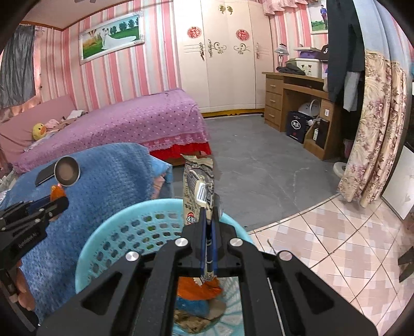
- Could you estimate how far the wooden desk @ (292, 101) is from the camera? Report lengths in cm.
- 156.2 cm
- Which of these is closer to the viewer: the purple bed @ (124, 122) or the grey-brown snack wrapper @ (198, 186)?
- The grey-brown snack wrapper
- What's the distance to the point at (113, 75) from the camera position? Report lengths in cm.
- 213.8 cm
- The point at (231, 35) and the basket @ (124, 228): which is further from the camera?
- The point at (231, 35)
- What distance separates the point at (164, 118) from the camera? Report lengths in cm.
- 96.0 cm
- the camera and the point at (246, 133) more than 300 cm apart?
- No
